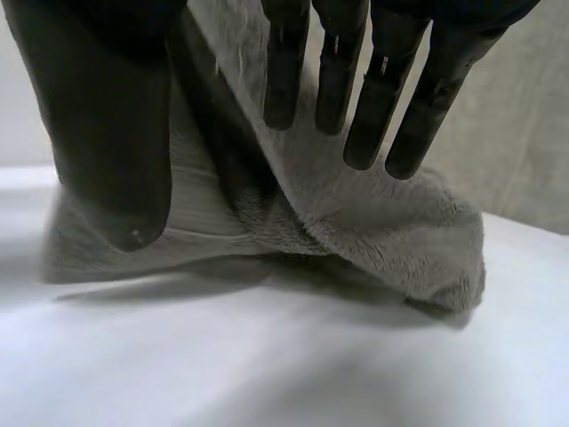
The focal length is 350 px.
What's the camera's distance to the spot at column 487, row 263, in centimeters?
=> 37.3 centimeters
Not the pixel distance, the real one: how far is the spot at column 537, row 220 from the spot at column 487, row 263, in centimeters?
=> 26.9 centimeters
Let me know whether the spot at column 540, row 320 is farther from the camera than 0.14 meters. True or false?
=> true
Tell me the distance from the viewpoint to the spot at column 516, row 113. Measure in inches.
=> 22.0 inches
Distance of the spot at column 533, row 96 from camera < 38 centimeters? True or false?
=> false
